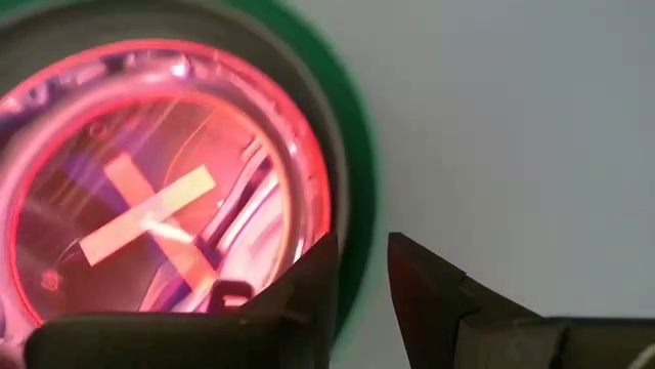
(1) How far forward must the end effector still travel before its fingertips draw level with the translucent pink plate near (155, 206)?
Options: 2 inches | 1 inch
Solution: 1 inch
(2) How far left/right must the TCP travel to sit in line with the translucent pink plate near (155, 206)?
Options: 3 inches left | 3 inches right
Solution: 3 inches left
